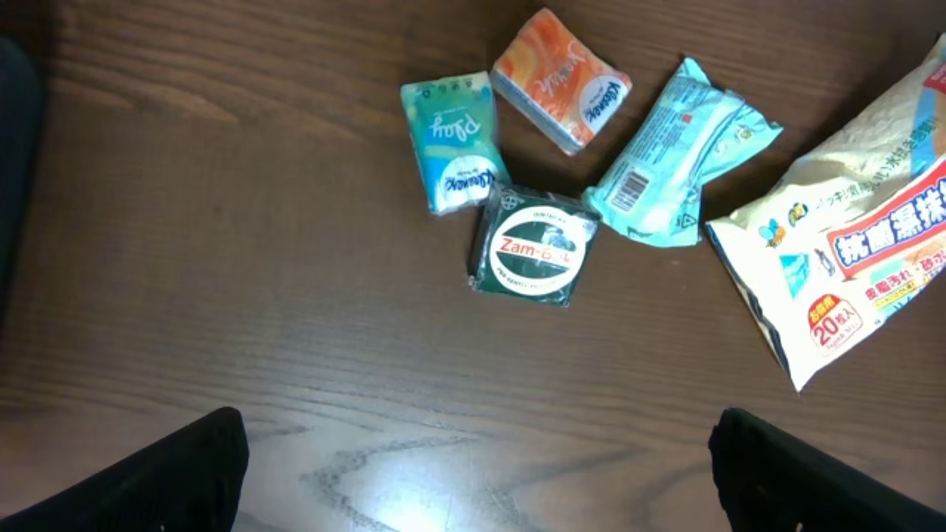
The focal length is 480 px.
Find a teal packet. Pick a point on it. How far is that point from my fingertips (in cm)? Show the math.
Where the fingertips would meet: pixel (472, 436), depth ≈ 9.5 cm
Teal packet: pixel (704, 132), depth ≈ 29.0 cm
Ahead = object depth - fingertip depth = 29.0 - 9.5 = 19.5 cm
Right of the fingertips ≈ 13.9 cm
Down from the fingertips ≈ -11.5 cm
Straight-line distance = sqrt(ahead^2 + right^2 + down^2) = sqrt(19.5^2 + 13.9^2 + (-11.5)^2) = 26.6 cm
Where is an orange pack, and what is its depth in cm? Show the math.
Location: (566, 89)
Opposite edges: (513, 43), (605, 121)
Size in the image = sqrt((605 - 513)^2 + (121 - 43)^2) = 121 px
True size ≈ 7.2 cm
Distance = focal length * true size / size in the image = 480 * 7.2 / 121 = 28.6 cm
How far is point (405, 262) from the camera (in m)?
0.30
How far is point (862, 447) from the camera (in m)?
0.35
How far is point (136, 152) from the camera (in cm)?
28.3
